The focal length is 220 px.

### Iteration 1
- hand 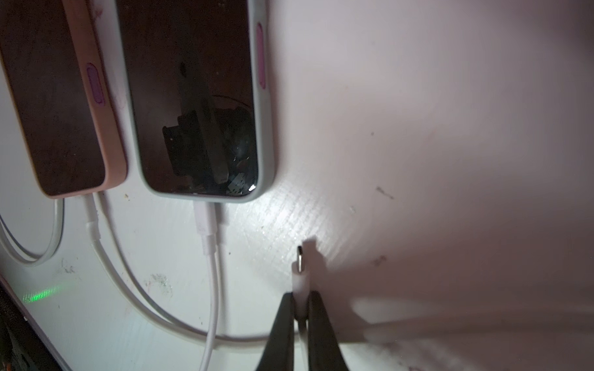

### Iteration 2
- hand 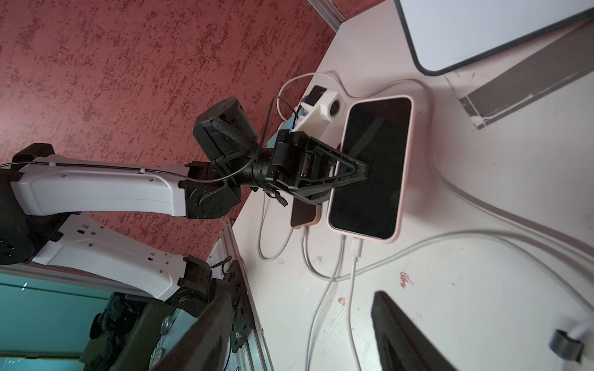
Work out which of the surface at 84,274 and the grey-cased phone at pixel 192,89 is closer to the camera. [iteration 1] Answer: The grey-cased phone at pixel 192,89
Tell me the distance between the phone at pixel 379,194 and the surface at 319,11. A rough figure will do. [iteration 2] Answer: 71 cm
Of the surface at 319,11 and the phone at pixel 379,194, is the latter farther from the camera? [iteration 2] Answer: No
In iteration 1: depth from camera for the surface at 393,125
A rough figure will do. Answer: 7 cm
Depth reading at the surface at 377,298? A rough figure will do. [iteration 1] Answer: 9 cm
